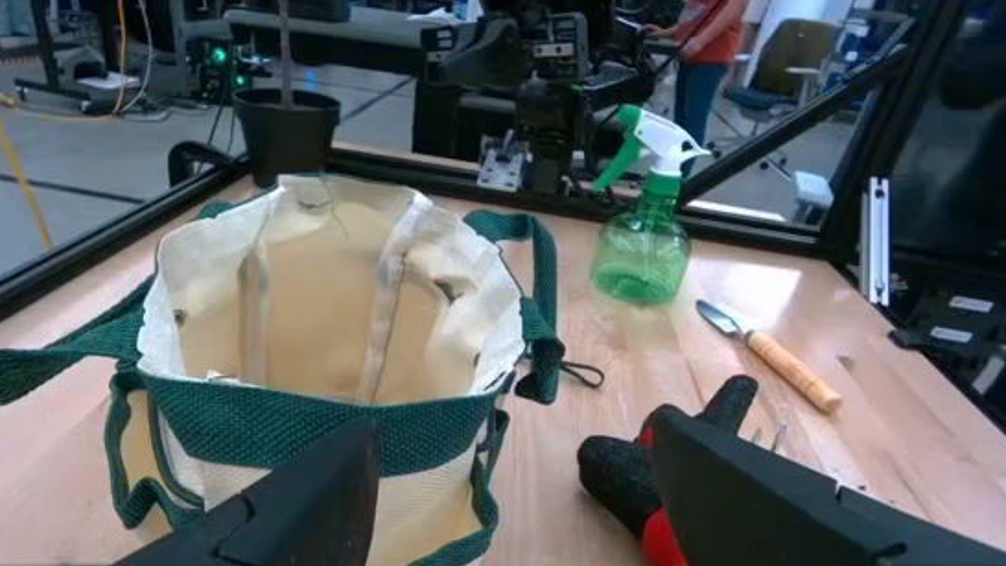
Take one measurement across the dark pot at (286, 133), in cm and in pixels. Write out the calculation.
True size ≈ 9.9 cm
Edges: (244, 138), (332, 138)
Apparent size = 332 - 244 = 88 px
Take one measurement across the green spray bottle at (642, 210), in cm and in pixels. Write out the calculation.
True size ≈ 16.4 cm
Edges: (626, 301), (660, 118)
Apparent size = √((660 - 626)² + (301 - 118)²) = 186 px
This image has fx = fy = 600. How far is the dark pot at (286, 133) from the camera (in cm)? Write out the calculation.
Distance from the camera = focal length · true size / apparent size = 600 · 9.9 / 88 = 67.5 cm
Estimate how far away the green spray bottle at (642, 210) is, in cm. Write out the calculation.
Distance from the camera = focal length · true size / apparent size = 600 · 16.4 / 186 = 52.9 cm
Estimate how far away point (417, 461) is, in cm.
14.9
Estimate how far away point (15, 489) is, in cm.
28.8
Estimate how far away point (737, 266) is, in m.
0.682
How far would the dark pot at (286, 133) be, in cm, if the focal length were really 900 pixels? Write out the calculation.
Distance from the camera = focal length · true size / apparent size = 900 · 9.9 / 88 = 101.2 cm
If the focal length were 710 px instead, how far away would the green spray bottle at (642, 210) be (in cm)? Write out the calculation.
Distance from the camera = focal length · true size / apparent size = 710 · 16.4 / 186 = 62.6 cm
